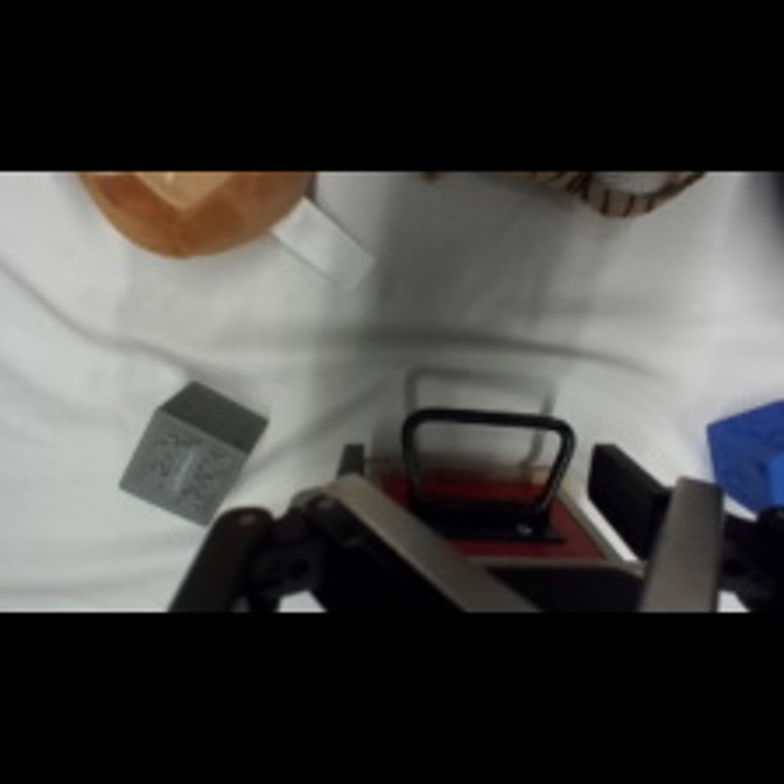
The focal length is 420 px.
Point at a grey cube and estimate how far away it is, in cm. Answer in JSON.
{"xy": [197, 446], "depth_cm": 24.1}
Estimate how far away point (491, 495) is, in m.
0.295
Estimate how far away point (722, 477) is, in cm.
31.2
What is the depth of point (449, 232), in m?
0.260
